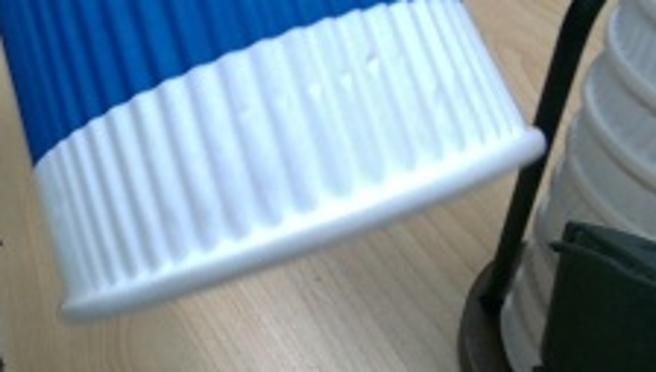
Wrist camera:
1. Report the depth value at pixel 127,303. Give it in cm. No need to be exact.
The distance between the camera and pixel 127,303 comes out to 7 cm.
2. I'd like the distance from the camera to pixel 162,127. Give it in cm. No need to be exact.
Pixel 162,127 sits 6 cm from the camera.
3. Measure the straight-line distance from pixel 593,1 to pixel 127,303. Give it in cm. No need to be exact.
The estimated distance from pixel 127,303 to pixel 593,1 is 13 cm.
4. please estimate depth for pixel 83,60
Give it in cm. No need to be exact.
Measured from the camera, pixel 83,60 is 7 cm away.
5. i need the depth for pixel 106,177
Give it in cm. No need to be exact.
The range from the camera to pixel 106,177 is 7 cm.
6. Relative to the camera, is pixel 291,224 nearer than pixel 593,1? Write 1 for yes and 0 for no.
1
7. How far away from the viewer does pixel 77,62 sit? Give it in cm. No need to be exact.
By my estimate, pixel 77,62 is 7 cm from the camera.
